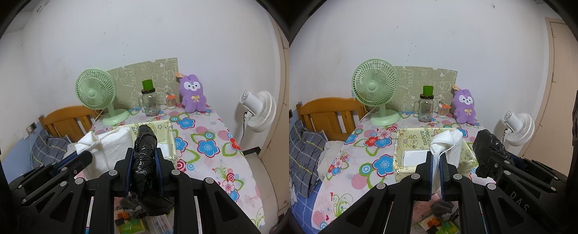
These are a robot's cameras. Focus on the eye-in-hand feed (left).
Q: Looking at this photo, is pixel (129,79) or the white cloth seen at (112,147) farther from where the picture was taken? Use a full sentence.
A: Looking at pixel (129,79) and the white cloth seen at (112,147), the one further back is pixel (129,79).
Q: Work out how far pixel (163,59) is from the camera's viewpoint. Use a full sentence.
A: Pixel (163,59) has a depth from the camera of 54.6 cm.
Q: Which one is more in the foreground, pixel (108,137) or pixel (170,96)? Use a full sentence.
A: Between pixel (108,137) and pixel (170,96), the lens is nearest to pixel (108,137).
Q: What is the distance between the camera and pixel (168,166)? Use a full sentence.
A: The scene depth at pixel (168,166) is 8.6 cm.
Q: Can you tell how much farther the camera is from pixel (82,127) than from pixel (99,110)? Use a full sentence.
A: The distance from the camera to pixel (82,127) exceeds that to pixel (99,110) by 14.7 cm.
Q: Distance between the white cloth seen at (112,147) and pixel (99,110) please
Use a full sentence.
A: Measured point to point, the white cloth seen at (112,147) and pixel (99,110) are 66.9 cm apart.
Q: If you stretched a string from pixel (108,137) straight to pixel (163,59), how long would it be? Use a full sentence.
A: The estimated distance from pixel (163,59) to pixel (108,137) is 57.6 cm.
